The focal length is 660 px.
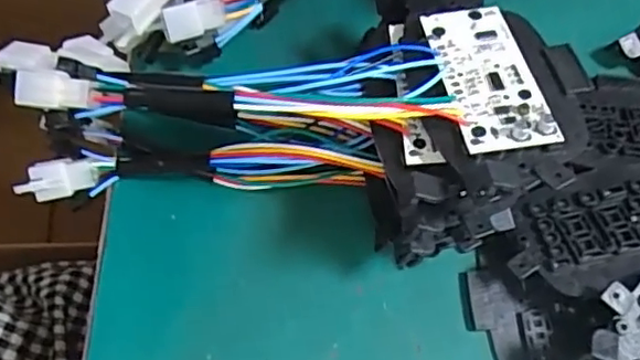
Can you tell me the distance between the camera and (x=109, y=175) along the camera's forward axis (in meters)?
0.321

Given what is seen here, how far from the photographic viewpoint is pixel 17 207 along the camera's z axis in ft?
3.645

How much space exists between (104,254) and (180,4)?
0.435ft

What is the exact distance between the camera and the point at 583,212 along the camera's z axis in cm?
31.0

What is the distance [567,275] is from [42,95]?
0.239m

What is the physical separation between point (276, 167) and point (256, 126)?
0.022m

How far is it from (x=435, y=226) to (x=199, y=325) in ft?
0.381

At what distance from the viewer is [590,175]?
0.321 meters

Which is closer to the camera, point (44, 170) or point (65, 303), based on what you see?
point (44, 170)

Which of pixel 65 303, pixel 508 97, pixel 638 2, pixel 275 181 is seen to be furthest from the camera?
pixel 65 303

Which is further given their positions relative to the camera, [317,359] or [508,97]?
[317,359]

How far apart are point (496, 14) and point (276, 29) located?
136 millimetres

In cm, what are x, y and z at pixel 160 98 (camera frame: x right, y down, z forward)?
(-6.7, -3.4, 27.2)

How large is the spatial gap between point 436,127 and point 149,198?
15.1 cm

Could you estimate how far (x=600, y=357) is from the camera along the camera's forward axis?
261 millimetres

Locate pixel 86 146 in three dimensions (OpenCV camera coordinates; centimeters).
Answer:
(-11.6, -1.7, 32.1)

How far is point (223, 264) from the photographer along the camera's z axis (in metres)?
0.310

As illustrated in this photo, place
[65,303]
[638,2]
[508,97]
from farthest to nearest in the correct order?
[65,303], [638,2], [508,97]

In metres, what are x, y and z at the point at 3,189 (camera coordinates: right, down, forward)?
(-0.542, 0.016, 1.107)

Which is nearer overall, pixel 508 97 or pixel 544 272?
pixel 508 97

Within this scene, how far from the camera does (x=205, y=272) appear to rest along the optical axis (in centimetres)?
30.8

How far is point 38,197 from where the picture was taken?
0.323 meters

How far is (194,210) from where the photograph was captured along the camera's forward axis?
325mm
